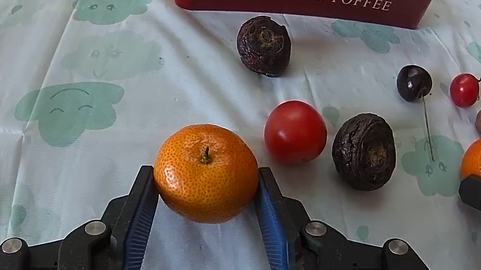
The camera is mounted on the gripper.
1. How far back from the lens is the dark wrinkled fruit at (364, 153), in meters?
0.118 m
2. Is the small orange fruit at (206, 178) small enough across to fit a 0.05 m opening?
yes
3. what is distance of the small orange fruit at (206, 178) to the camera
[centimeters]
9.9 cm
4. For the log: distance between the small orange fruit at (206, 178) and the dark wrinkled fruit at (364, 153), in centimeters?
7.7 cm
